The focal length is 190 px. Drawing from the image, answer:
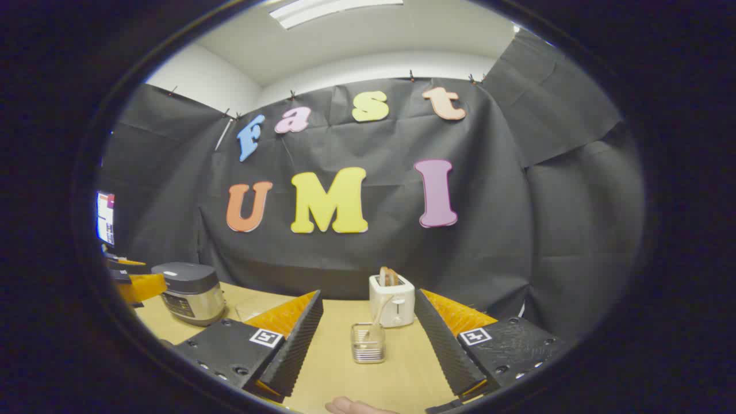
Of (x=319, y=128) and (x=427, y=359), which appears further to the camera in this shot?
(x=319, y=128)

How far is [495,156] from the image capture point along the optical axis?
61.9 centimetres

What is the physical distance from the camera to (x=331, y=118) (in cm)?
84.8

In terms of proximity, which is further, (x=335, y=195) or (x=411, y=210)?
(x=335, y=195)

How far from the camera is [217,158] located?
3.136ft

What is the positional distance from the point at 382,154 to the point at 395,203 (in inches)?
9.99

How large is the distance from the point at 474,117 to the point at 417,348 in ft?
3.391

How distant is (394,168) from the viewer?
73.6cm

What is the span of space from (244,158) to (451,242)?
4.061 ft

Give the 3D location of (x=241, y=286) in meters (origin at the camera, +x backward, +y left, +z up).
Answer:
(-0.828, 0.676, -0.391)

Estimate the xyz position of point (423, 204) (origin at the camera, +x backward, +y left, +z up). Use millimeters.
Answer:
(-680, -222, 85)

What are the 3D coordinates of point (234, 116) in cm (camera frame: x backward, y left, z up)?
(-108.1, 112.1, 106.0)

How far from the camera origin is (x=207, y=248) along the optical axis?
0.868m

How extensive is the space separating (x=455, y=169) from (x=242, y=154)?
119.4 centimetres

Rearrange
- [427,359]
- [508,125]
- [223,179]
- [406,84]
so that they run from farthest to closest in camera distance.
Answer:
1. [223,179]
2. [406,84]
3. [508,125]
4. [427,359]

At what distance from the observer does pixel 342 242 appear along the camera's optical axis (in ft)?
2.462

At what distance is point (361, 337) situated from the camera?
0.365 m

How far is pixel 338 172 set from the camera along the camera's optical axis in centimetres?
78.6

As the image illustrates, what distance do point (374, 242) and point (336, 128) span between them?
66.1 cm

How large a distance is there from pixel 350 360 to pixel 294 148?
1025mm

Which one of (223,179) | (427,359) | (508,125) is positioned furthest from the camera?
(223,179)

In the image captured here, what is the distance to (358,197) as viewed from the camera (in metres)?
0.753

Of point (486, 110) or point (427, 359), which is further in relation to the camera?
point (486, 110)
